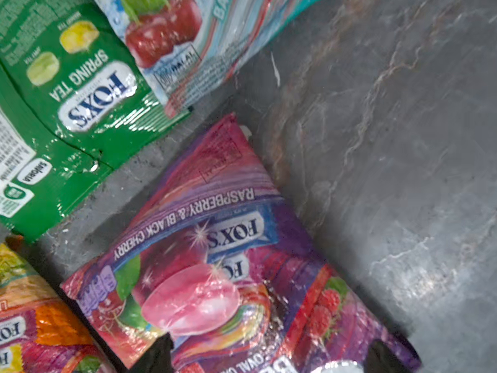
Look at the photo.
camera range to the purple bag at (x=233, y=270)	0.13 m
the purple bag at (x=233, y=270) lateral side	Left
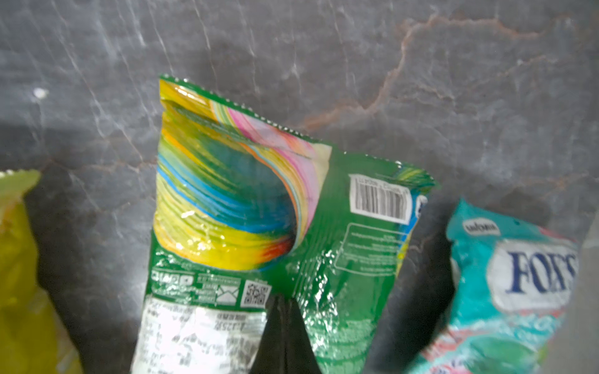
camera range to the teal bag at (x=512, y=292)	0.11 m
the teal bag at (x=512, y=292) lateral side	Right
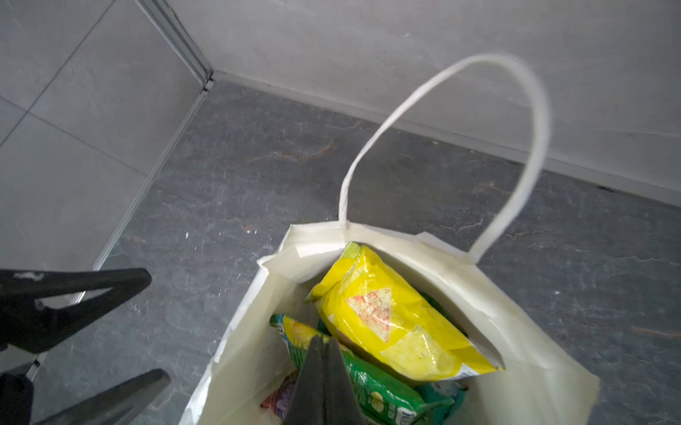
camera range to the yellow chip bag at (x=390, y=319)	0.18 m
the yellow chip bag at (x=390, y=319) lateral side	Right
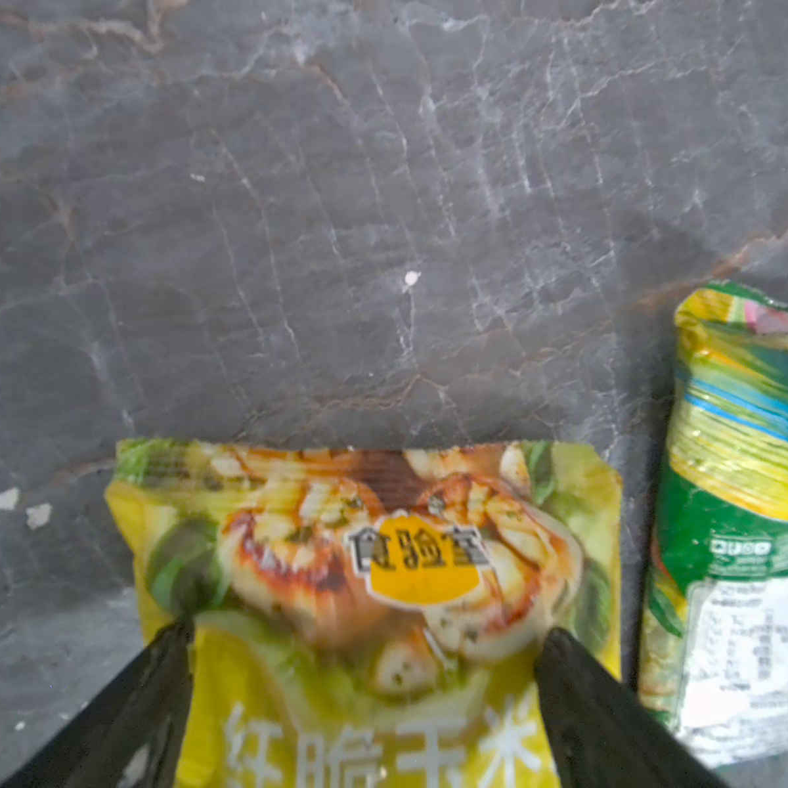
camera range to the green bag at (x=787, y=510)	0.13 m
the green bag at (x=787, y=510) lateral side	Right
